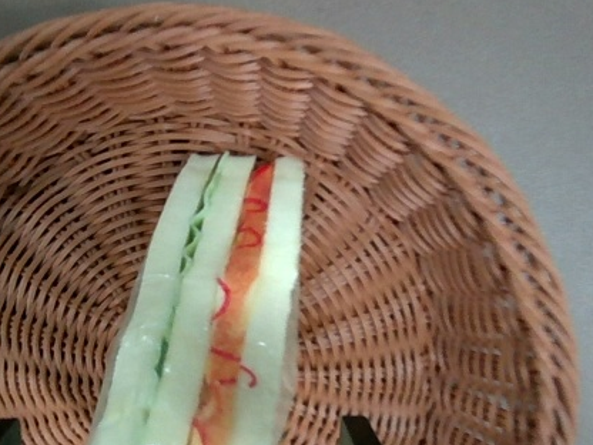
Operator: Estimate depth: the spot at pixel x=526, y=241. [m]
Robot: It's about 0.206 m away.
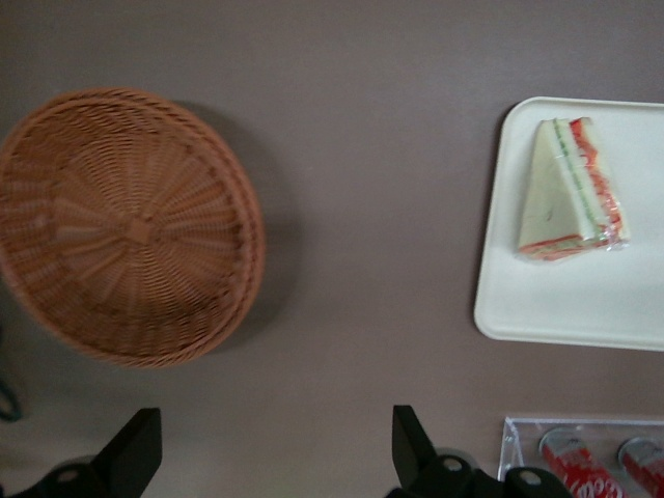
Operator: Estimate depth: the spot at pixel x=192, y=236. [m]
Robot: It's about 0.452 m away.
